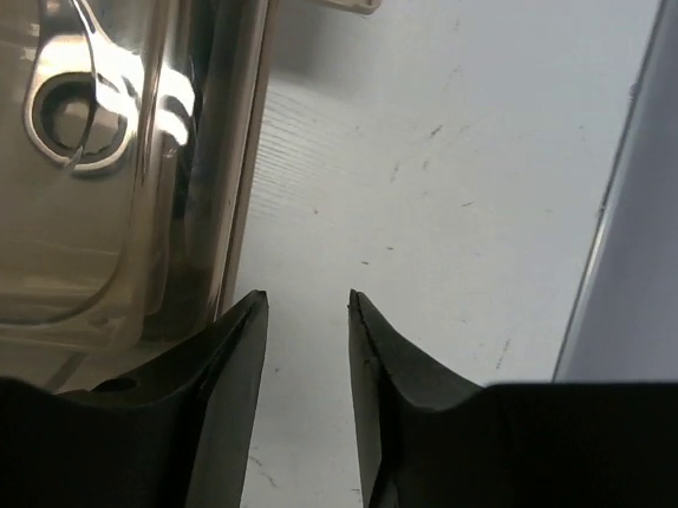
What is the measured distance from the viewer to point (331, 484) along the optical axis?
13.74 inches

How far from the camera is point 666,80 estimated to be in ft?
1.37

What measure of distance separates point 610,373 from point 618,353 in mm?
19

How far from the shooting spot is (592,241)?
1.332ft

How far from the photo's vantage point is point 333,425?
1.131ft

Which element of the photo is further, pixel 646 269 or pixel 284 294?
pixel 646 269

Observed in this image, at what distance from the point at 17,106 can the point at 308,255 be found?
0.19 metres

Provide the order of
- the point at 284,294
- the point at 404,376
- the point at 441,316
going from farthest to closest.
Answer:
the point at 441,316 > the point at 284,294 > the point at 404,376

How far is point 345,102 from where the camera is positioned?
12.77 inches

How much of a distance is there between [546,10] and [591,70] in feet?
0.21

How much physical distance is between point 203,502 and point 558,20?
0.42 meters

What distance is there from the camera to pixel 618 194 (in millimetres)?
417

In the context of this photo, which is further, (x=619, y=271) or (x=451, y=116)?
(x=619, y=271)

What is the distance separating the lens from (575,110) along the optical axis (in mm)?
382

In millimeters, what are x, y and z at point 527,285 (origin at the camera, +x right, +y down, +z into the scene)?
(155, 26, 385)

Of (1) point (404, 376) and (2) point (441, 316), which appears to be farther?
(2) point (441, 316)

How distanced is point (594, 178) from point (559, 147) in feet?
0.15

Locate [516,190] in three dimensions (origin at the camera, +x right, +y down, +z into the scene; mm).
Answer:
(142, -51, 373)

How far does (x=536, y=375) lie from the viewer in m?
0.40

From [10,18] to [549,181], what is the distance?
383 mm

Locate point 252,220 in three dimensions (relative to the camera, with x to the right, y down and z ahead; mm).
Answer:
(-59, -23, 312)

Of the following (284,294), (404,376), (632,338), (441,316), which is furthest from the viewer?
(632,338)

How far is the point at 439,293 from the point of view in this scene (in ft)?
1.18
